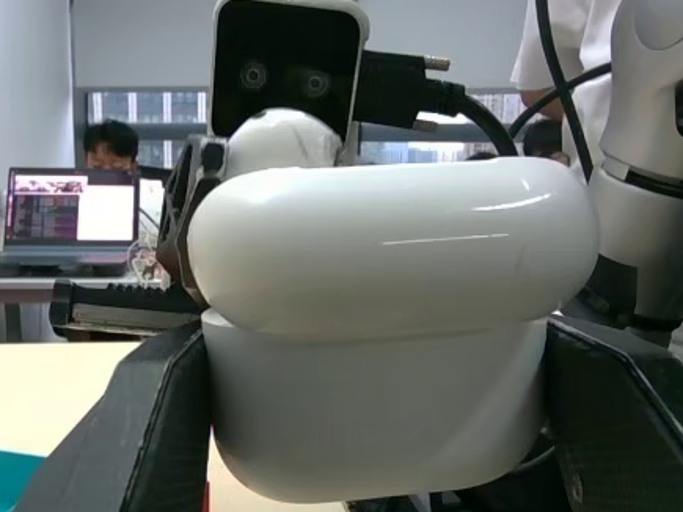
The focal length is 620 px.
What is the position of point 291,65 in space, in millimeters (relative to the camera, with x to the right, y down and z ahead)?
(-16, -58, 193)

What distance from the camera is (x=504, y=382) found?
0.090 meters

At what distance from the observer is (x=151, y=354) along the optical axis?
0.081m

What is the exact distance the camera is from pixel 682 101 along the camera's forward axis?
10.83 inches

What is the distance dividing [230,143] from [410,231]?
3.31 inches

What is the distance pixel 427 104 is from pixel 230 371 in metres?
0.138

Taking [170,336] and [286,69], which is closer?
[170,336]

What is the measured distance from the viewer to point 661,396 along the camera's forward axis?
70mm

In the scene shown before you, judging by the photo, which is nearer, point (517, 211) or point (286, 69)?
point (517, 211)

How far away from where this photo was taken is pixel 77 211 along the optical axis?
1387 mm

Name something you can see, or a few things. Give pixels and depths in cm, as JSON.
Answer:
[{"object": "white case", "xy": [379, 401], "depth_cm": 8.7}]

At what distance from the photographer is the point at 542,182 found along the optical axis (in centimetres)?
8.2

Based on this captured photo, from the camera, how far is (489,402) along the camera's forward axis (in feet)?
0.295

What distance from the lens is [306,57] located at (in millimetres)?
192

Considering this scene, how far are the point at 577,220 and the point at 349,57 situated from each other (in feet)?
0.418

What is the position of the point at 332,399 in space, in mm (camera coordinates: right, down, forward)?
(-1, 20, 86)

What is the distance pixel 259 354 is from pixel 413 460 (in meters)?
0.028

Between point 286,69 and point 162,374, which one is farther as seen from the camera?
point 286,69
